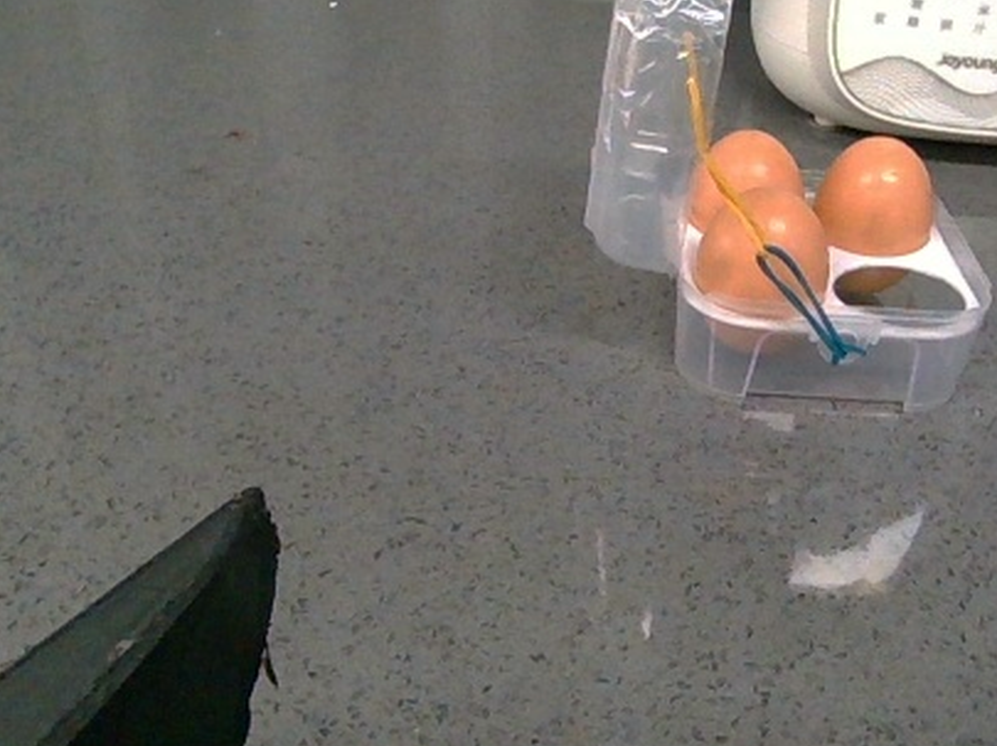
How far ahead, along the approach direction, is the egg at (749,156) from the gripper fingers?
24.1 centimetres.

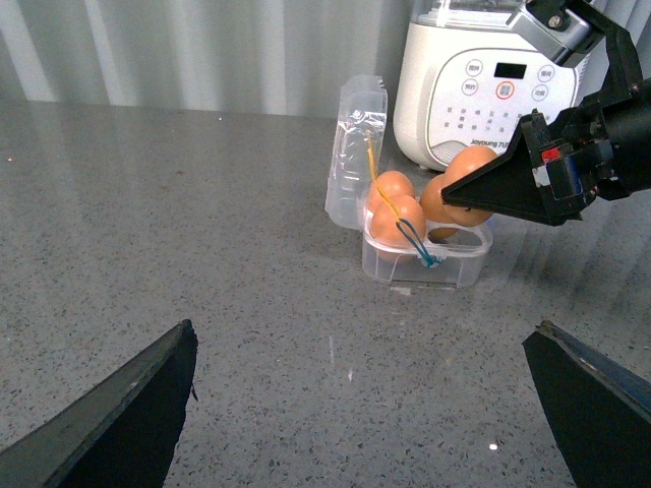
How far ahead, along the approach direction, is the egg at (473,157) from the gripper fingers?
19.4 centimetres.

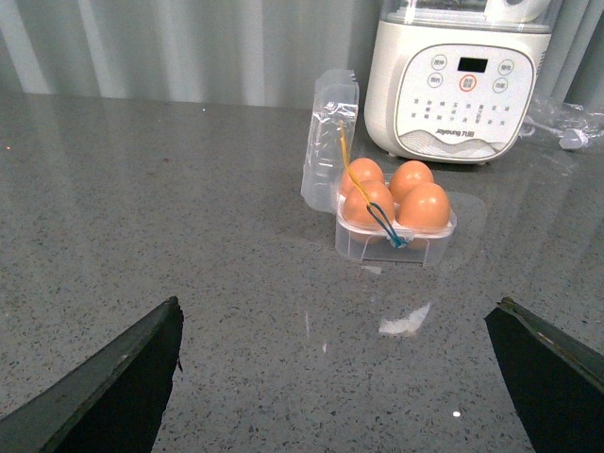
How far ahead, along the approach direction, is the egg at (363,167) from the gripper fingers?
24.2 centimetres.

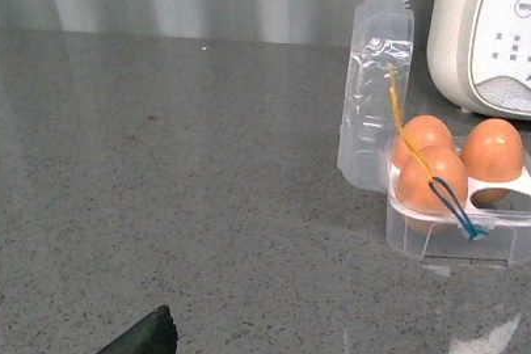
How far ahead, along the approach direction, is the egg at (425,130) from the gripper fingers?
24.1 centimetres.

